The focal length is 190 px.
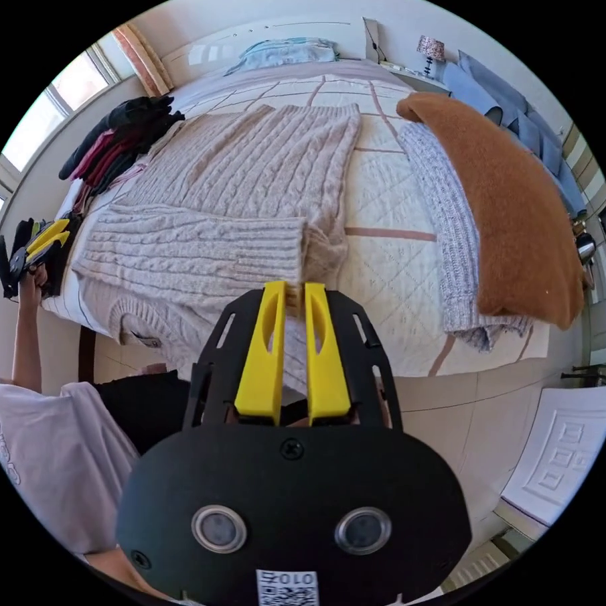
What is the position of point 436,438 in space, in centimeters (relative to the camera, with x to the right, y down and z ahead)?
(68.4, 67.0, 65.0)

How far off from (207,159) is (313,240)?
0.305m

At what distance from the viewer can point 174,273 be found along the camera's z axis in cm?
20.3

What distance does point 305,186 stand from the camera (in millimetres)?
229

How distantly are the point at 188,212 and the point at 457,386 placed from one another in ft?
3.907

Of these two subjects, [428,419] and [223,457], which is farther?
[428,419]

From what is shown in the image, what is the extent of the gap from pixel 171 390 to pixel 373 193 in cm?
46.8

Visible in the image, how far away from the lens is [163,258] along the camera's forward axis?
21.0 centimetres

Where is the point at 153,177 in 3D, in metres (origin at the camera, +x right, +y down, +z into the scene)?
(-0.354, -0.305, 0.300)

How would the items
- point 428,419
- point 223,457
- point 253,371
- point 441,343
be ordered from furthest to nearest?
point 428,419, point 441,343, point 253,371, point 223,457

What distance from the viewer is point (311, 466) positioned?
0.130ft

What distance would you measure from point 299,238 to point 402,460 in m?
0.169

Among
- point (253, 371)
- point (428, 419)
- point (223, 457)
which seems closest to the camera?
point (223, 457)

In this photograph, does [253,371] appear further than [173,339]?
No

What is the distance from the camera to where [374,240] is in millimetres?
215

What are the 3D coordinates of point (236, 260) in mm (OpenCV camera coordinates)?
(-72, -46, 192)

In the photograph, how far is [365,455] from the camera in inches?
1.64

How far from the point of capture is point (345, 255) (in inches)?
8.28

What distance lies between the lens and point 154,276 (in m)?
0.208

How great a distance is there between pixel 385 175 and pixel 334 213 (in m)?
0.142

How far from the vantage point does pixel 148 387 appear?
0.895ft

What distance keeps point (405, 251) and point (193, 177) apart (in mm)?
367

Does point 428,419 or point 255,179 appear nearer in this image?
point 255,179
